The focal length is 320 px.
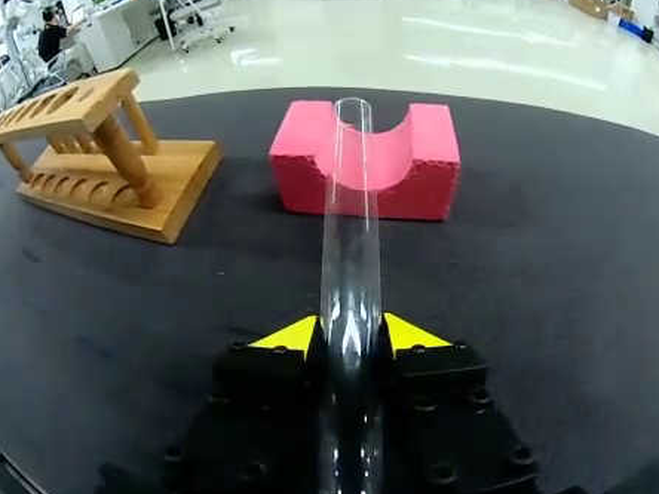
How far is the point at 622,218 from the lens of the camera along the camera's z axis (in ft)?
0.42

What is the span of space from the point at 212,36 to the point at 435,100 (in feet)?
10.29

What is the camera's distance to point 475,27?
2.12 meters

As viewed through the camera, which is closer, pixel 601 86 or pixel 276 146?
pixel 276 146

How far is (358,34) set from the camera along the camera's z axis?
2.09 metres

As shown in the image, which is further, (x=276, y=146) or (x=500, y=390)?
(x=276, y=146)

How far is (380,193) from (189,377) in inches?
4.57

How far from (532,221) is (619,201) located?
8.3 cm

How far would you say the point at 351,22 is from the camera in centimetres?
226.7

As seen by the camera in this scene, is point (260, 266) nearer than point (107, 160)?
Yes

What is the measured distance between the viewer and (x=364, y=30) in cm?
214.5

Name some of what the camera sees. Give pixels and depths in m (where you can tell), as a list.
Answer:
- clear glass test tube (351, 245)
- pink block (367, 163): 0.134 m
- rack (98, 156)

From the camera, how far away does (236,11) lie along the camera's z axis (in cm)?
291.8

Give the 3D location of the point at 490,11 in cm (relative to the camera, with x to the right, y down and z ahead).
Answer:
(175.2, -257.4, 239.0)

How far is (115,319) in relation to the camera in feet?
0.43

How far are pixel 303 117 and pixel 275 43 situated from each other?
258.2 cm

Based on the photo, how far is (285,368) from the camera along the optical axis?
0.08m

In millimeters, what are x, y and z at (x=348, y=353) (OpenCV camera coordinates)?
(6, 40, 111)
